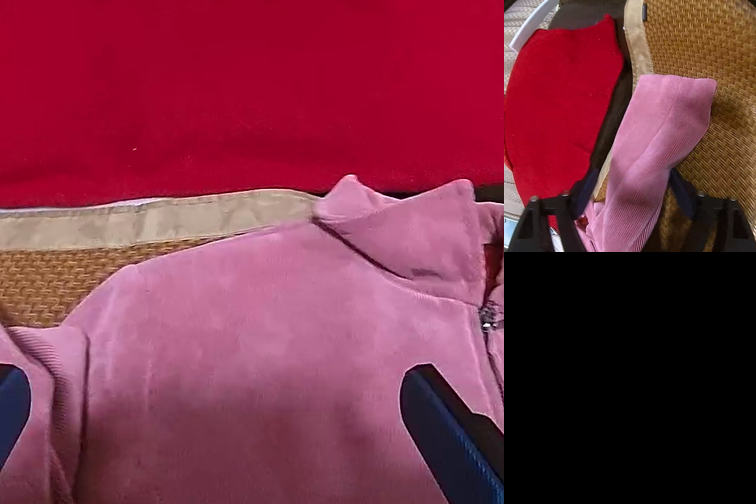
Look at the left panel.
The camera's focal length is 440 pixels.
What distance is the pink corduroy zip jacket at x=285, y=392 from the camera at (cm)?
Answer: 17.7 cm
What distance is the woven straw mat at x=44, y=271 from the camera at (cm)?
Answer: 24.6 cm
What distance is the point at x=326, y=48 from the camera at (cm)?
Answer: 31.2 cm
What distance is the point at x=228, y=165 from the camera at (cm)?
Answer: 31.7 cm
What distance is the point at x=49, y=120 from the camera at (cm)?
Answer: 31.5 cm
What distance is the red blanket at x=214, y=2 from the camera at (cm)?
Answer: 31.4 cm
